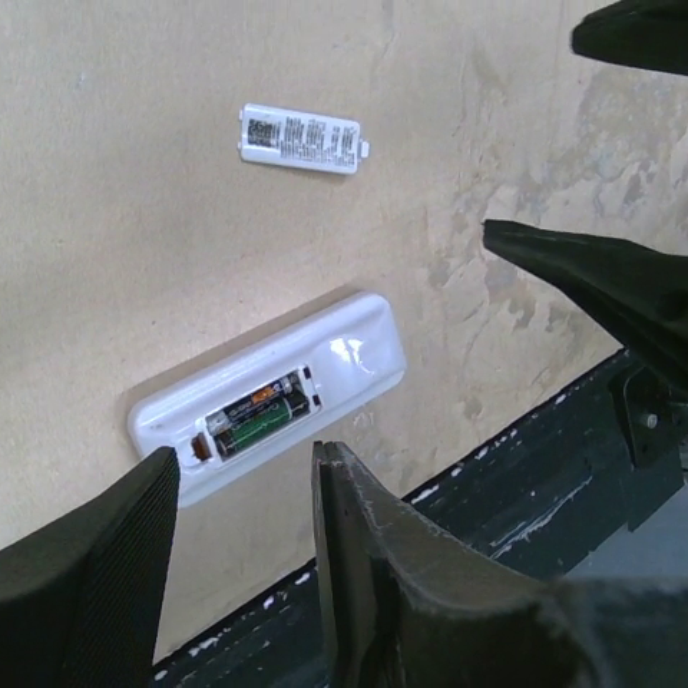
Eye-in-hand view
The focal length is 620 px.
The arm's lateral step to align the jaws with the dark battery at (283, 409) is 7 millimeters to the right.
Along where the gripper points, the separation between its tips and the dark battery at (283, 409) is 78 millimeters.
